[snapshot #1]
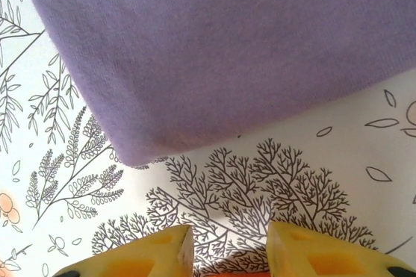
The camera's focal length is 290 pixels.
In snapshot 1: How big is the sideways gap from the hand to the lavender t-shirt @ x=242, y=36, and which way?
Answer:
2mm right
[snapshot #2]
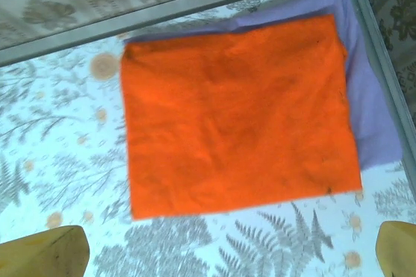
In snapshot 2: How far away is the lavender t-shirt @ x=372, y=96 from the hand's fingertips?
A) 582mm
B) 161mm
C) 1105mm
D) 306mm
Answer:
D
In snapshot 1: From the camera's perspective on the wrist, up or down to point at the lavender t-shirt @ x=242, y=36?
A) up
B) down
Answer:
A
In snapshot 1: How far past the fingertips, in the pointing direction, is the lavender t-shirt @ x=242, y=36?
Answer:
5mm
